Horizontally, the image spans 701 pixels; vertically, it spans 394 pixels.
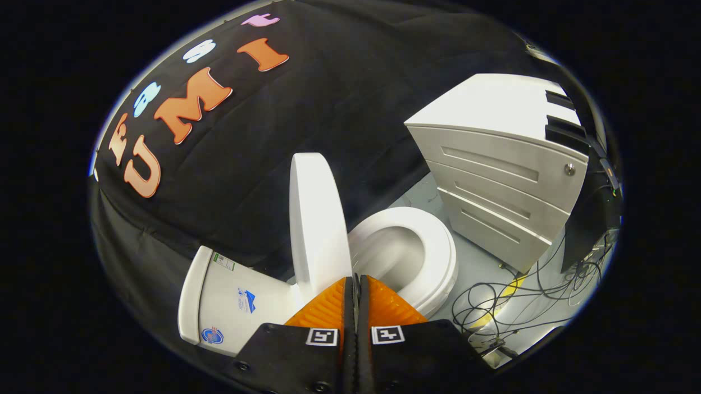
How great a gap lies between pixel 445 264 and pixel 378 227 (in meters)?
0.252

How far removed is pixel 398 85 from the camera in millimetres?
905

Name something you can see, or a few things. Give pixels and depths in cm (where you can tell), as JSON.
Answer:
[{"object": "tank", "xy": [226, 302], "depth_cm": 30.2}, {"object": "open bowl", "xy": [392, 254], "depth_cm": 56.1}, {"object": "white oval plastic toilet lid", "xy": [316, 220]}, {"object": "floor", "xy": [473, 271], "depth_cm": 59.4}, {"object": "open white seat ring", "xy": [440, 248]}]

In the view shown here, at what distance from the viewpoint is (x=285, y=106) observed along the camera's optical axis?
0.767 meters

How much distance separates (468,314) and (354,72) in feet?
4.750

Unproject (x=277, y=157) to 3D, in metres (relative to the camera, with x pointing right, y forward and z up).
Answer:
(-0.372, 0.873, 0.235)

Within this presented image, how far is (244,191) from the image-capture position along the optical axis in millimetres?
878

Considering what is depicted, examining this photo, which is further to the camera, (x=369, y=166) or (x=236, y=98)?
(x=369, y=166)

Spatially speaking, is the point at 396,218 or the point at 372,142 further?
the point at 372,142

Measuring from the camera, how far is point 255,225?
3.282 feet

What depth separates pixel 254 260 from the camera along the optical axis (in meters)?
1.115

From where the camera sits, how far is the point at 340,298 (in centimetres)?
10.2

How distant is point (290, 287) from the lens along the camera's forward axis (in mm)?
539

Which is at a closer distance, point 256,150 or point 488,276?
point 488,276

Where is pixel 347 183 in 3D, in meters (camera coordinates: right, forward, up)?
(-0.015, 1.104, 0.095)

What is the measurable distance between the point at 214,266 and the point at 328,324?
500 mm

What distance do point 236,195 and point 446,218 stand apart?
1.165 m

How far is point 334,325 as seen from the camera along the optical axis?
73 millimetres
